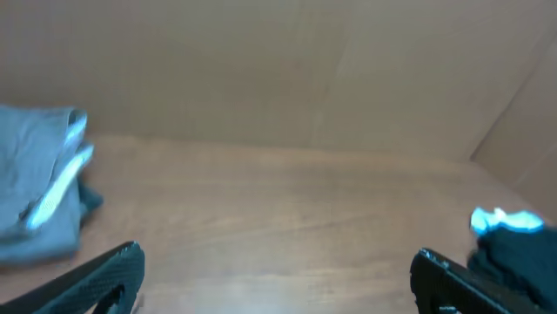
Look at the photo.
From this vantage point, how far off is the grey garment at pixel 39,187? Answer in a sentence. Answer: I'd say 39.2cm.
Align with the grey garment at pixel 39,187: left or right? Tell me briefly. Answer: Left for the grey garment at pixel 39,187.
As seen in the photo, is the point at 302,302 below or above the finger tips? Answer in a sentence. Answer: In the photo, the point at 302,302 is below the finger tips.
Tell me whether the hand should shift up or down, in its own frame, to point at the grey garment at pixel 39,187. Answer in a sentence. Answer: You'd move down.
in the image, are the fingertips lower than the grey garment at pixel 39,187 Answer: Yes.
